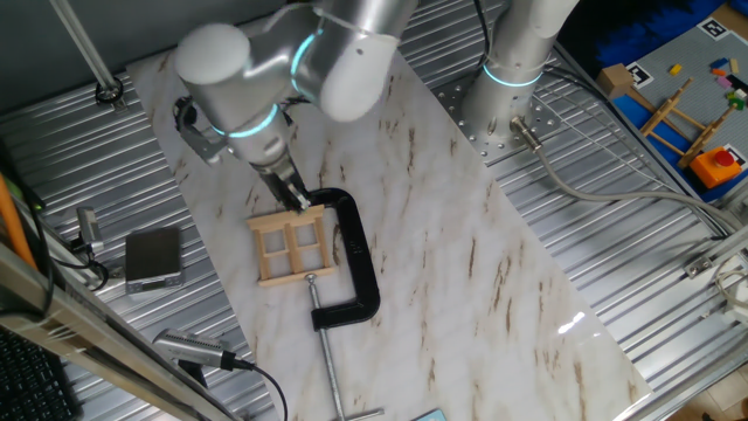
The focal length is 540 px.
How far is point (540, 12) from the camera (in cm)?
89.5
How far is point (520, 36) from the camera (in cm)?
97.0
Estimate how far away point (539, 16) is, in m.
0.908
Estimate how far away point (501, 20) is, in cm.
99.0
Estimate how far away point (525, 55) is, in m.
1.003
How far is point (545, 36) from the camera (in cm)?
96.6
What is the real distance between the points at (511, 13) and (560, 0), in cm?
9.6
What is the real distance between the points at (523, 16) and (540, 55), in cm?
10.3
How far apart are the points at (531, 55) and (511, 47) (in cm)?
4.1
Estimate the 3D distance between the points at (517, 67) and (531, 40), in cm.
7.0
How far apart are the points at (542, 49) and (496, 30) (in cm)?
9.3
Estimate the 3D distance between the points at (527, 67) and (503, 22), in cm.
10.0
